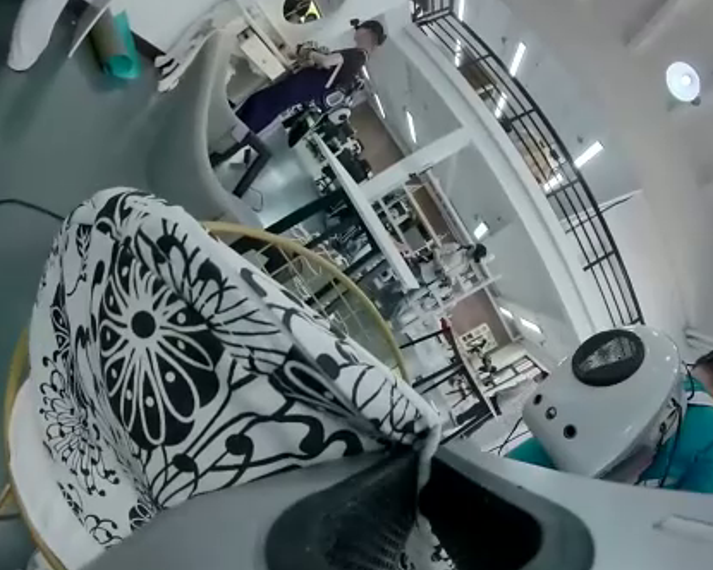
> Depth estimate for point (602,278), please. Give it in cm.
287.0 cm
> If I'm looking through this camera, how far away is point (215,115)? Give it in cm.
58.1 cm
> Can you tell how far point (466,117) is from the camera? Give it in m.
3.197 m
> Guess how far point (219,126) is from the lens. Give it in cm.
61.9 cm
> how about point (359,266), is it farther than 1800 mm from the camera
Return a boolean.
False
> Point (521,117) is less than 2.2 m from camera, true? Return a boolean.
False
